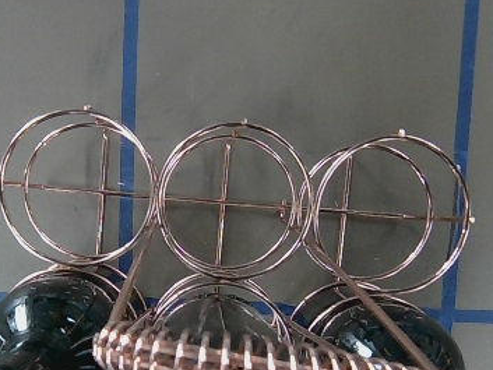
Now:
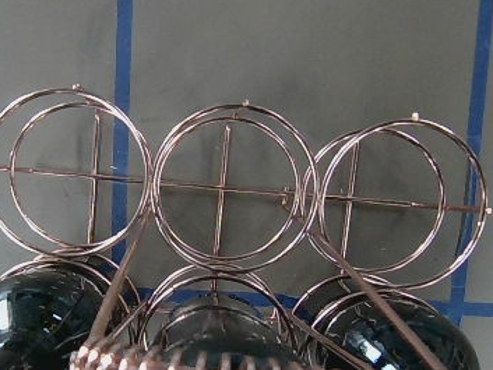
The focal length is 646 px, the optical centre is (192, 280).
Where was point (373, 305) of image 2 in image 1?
[365, 307]
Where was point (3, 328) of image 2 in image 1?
[21, 330]
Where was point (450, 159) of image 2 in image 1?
[436, 173]
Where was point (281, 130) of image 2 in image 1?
[278, 147]
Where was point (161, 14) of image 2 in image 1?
[164, 40]
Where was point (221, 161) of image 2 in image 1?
[222, 177]
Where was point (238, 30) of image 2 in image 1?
[236, 54]
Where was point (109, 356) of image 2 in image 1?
[127, 336]
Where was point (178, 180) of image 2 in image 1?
[181, 195]
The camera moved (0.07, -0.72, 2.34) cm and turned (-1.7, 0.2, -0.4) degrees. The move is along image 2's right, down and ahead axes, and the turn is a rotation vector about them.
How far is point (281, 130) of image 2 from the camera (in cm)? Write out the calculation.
Same point in image 1: (278, 147)
Lens distortion: small
With the camera's turn undone = (278, 147) rotated by (1.7, -0.2, 0.4) degrees = (277, 128)
Parallax in x = 277 - 281 = -4 px, too small to triangulate
Estimated depth ≈ 43.7 cm
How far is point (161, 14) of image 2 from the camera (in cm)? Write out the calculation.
Same point in image 1: (164, 40)
Lens distortion: small
With the camera's turn undone = (164, 40) rotated by (1.7, -0.2, 0.4) degrees = (163, 18)
Parallax in y = 18 - 14 = 4 px, too small to triangulate
Estimated depth ≈ 42.6 cm
